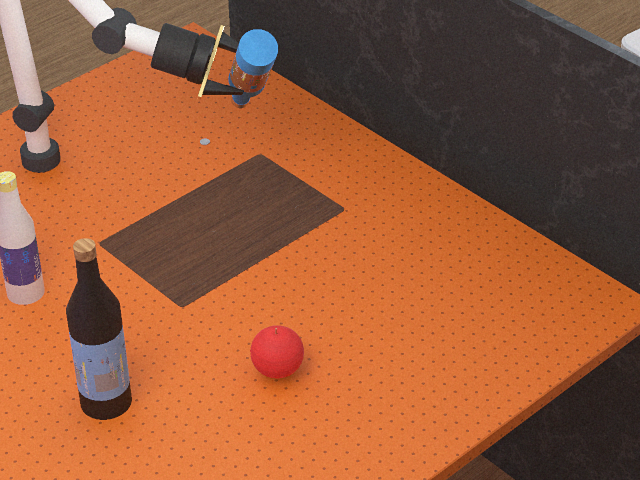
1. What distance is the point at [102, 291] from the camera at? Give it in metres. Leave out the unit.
2.16
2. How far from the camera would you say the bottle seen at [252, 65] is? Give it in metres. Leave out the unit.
2.37
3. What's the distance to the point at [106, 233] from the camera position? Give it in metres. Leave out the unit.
2.62
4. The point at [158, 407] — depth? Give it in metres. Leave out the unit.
2.31
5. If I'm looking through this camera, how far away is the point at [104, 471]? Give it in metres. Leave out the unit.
2.21
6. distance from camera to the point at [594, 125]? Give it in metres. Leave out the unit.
2.54
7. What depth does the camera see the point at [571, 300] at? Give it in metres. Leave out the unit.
2.47
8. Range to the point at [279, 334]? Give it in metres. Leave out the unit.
2.31
